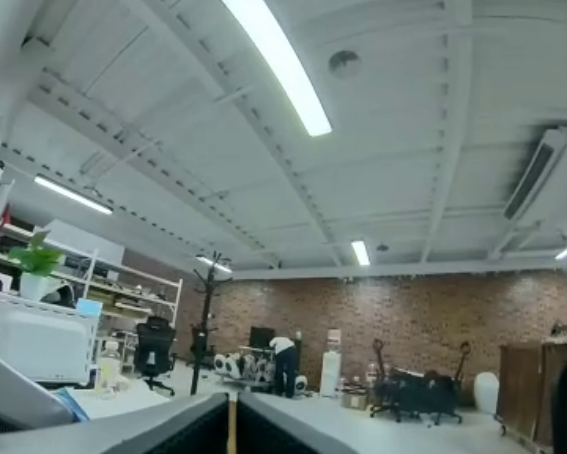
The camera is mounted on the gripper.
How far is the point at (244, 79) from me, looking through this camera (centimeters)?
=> Approximately 176 cm.
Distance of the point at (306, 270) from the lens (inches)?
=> 202 in.
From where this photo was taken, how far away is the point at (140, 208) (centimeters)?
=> 358 cm, roughly.
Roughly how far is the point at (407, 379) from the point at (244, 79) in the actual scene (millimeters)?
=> I'd say 4032 mm.
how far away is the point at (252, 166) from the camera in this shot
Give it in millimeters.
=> I'd say 2712 mm.
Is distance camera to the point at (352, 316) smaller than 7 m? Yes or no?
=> Yes
